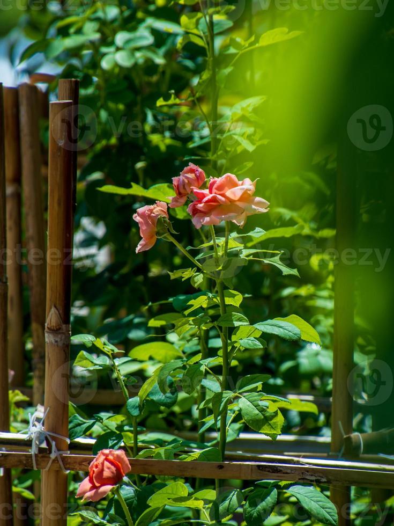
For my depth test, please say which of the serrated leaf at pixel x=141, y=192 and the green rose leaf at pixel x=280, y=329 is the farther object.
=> the serrated leaf
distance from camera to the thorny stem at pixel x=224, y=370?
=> 887 mm
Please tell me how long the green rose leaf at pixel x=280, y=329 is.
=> 49 mm
